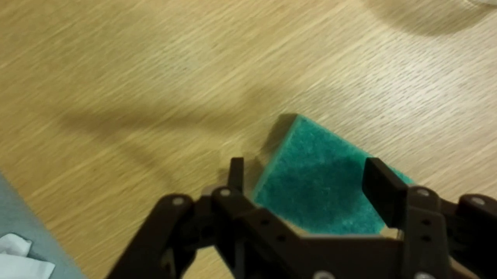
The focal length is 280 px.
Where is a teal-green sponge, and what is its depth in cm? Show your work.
Position in the image: (308, 189)
Opposite edges: (305, 229), (354, 145)
Size in pixels = √((354 − 305)² + (229 − 145)²) = 97 px
Real size ≈ 6.1 cm
Distance from the camera = focal length × real size / size in pixels = 280 × 6.1 / 97 = 17.6 cm
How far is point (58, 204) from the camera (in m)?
0.188
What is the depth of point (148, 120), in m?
0.182
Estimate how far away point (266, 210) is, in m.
0.100
